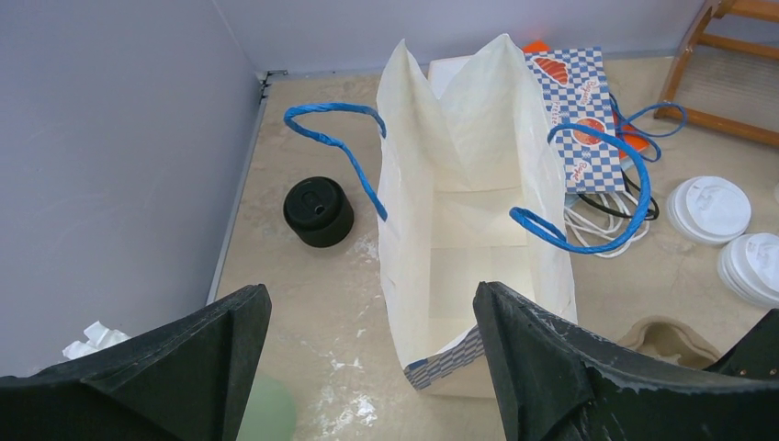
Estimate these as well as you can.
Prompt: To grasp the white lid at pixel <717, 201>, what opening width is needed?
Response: Maybe 3 in.

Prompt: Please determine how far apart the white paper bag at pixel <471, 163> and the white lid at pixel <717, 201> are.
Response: It comes to 13 in.

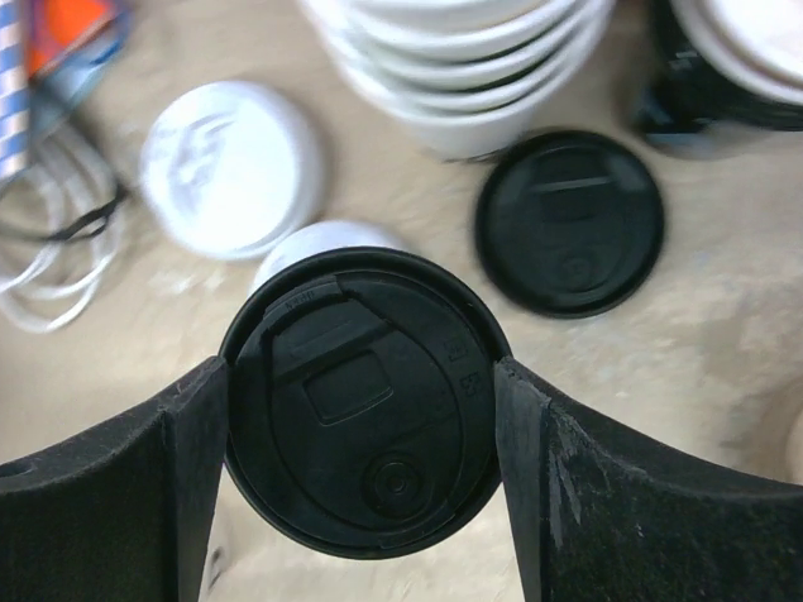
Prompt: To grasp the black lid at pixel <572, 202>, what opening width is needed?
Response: Maybe 3 in.

